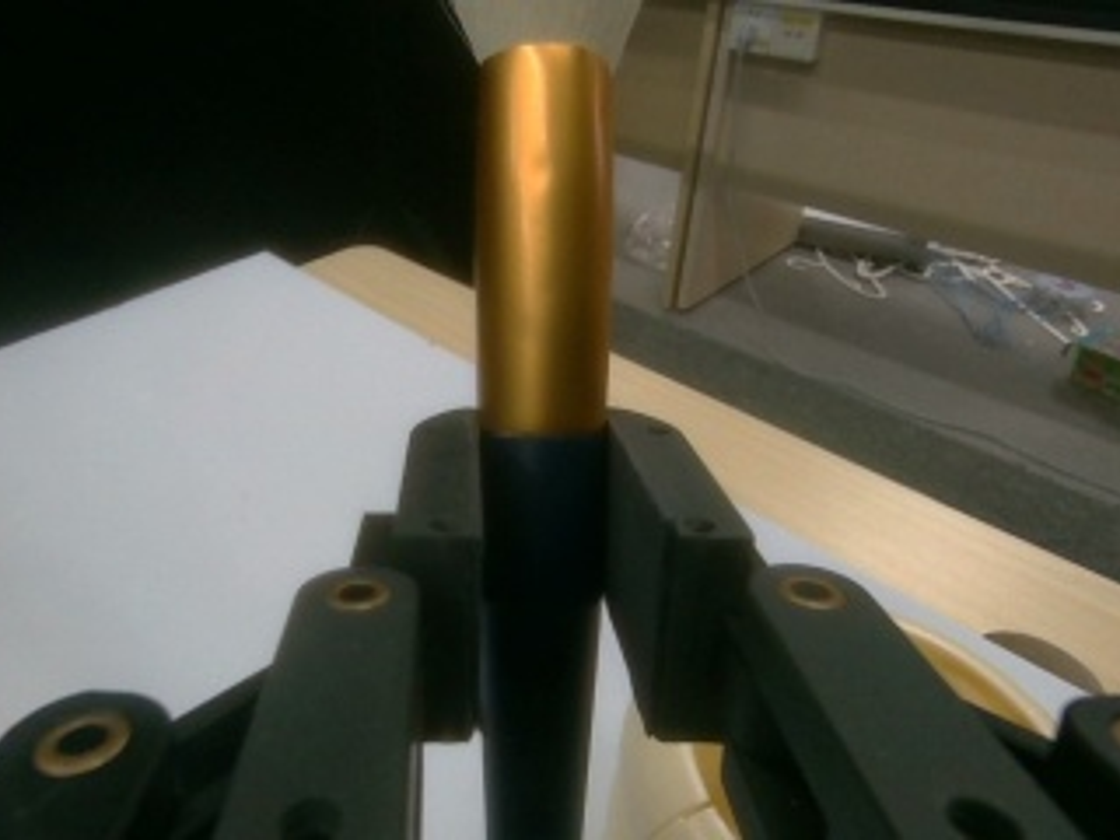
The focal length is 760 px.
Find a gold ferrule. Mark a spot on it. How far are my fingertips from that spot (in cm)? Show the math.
Where the fingertips would meet: at (527, 479), depth ~ 11.2 cm
Gold ferrule: at (544, 215), depth ~ 8.2 cm
Ahead = object depth - fingertip depth = 8.2 - 11.2 = -3.0 cm
Right of the fingertips ~ -0.1 cm
Down from the fingertips ~ -3.1 cm
Total distance = sqrt(ahead**2 + right**2 + down**2) = sqrt((-3.0)**2 + (-0.1)**2 + (-3.1)**2) = 4.3 cm
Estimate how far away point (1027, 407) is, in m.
1.427
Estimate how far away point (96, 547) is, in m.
0.346
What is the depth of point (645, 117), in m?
1.599
